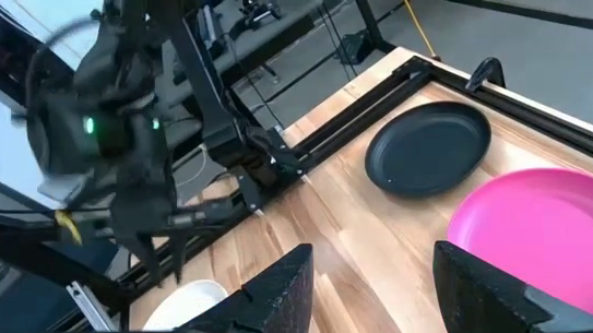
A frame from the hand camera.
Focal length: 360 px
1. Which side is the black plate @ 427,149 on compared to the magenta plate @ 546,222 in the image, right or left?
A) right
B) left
B
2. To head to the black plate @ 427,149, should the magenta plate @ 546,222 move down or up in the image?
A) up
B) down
A
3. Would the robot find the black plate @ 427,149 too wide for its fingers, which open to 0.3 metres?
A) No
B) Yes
A
